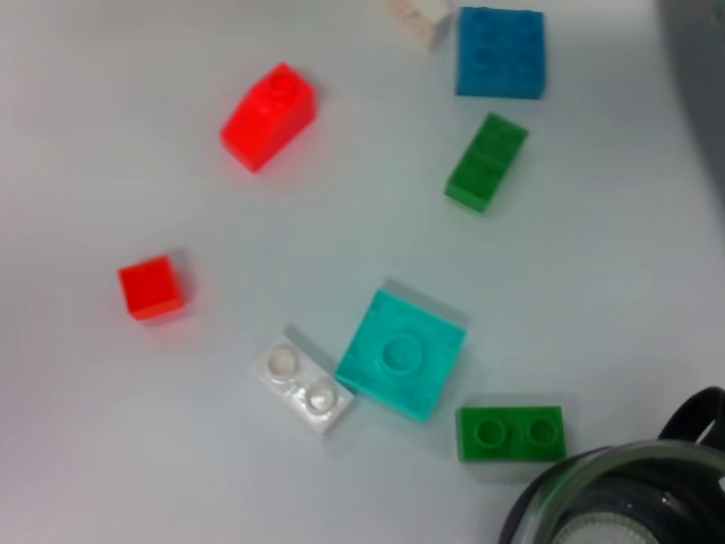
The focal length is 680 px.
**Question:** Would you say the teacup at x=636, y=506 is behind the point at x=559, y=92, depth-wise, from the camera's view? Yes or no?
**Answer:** No

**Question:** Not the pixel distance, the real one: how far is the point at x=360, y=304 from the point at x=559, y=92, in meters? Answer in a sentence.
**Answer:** The distance separating the point at x=360, y=304 and the point at x=559, y=92 is roughly 0.114 m.

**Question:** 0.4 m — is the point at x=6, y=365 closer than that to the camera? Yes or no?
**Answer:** Yes

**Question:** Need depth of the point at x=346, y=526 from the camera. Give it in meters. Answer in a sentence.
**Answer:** In camera coordinates, the point at x=346, y=526 has a depth of 0.216 m.

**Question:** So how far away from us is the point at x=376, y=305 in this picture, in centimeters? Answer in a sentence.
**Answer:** Looking through the camera, the point at x=376, y=305 is about 22.9 cm away.

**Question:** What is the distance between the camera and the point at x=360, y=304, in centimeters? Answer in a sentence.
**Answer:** Along the camera's viewing axis, the point at x=360, y=304 is 23.8 cm out.

